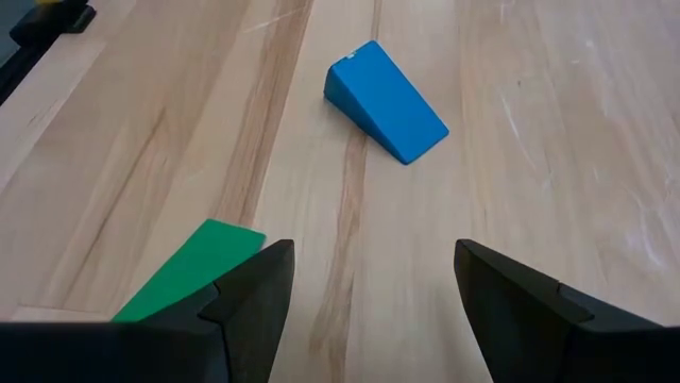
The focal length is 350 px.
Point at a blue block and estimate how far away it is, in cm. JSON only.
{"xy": [369, 89], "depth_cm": 15.9}
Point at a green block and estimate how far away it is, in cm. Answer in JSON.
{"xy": [223, 244], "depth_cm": 14.4}
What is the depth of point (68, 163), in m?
0.181
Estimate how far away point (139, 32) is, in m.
0.237
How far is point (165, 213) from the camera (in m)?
0.159
